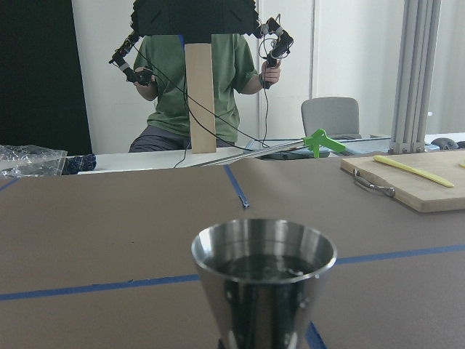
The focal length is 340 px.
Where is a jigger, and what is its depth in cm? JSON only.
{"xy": [262, 268], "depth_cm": 21.3}
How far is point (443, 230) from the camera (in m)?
0.381
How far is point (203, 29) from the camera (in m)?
1.175
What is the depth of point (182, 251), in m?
0.354
